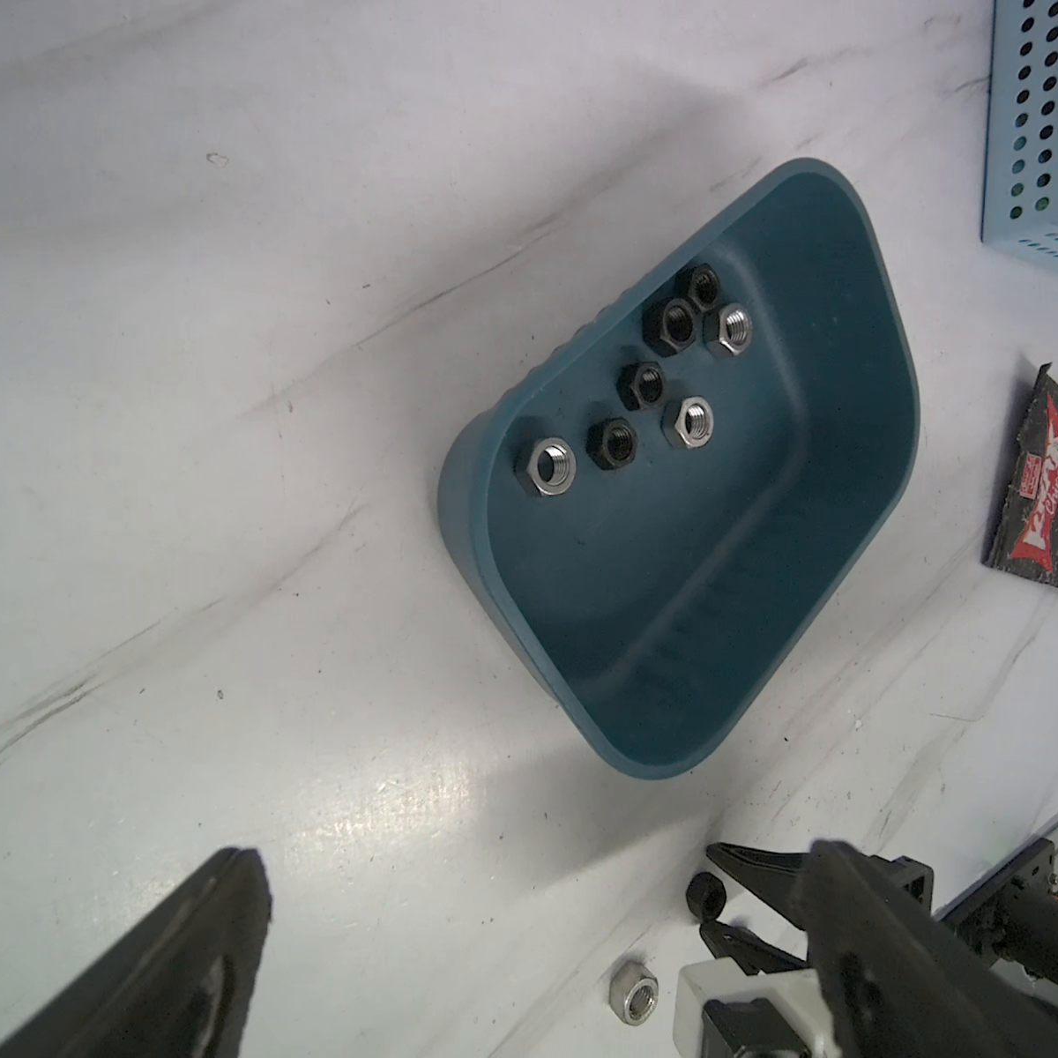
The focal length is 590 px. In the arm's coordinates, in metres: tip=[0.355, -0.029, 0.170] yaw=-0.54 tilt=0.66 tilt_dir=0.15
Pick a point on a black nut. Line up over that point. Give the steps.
Black nut: pixel (608, 435)
Going straight down, the gripper lands at: (310, 650)
Gap right in the image ≈ 0.136 m
Gap up in the image ≈ 0.082 m
Image right, in the arm's axes = (cos(yaw), sin(yaw)) = (cos(-0.54), sin(-0.54)) = (0.858, -0.514)
Image up, in the arm's axes = (-sin(yaw), cos(yaw)) = (0.514, 0.858)
Move = gap right × image right + gap up × image up = 0.136 × (0.858, -0.514) + 0.082 × (0.514, 0.858) = (0.159, 0.000) m
New position = tip + move = (0.355, -0.029) + (0.159, 0.000) = (0.514, -0.029) m
Distance to move = √(0.159² + 0.000²) = 0.159 m
Already lined up (within 0.02 m)? 0.159 ≥ 0.02, so no
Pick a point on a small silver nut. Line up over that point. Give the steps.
Small silver nut: pixel (632, 994)
Going straight down, the gripper lands at: (310, 650)
Gap right in the image ≈ 0.159 m
Gap up in the image ≈ -0.194 m
Image right, in the arm's axes = (cos(yaw), sin(yaw)) = (cos(-0.54), sin(-0.54)) = (0.858, -0.514)
Image up, in the arm's axes = (-sin(yaw), cos(yaw)) = (0.514, 0.858)
Move = gap right × image right + gap up × image up = 0.159 × (0.858, -0.514) + (-0.194) × (0.514, 0.858) = (0.037, -0.248) m
New position = tip + move = (0.355, -0.029) + (0.037, -0.248) = (0.392, -0.277) m
Distance to move = √(0.037² + (-0.248)²) = 0.251 m
Already lined up (within 0.02 m)? 0.251 ≥ 0.02, so no
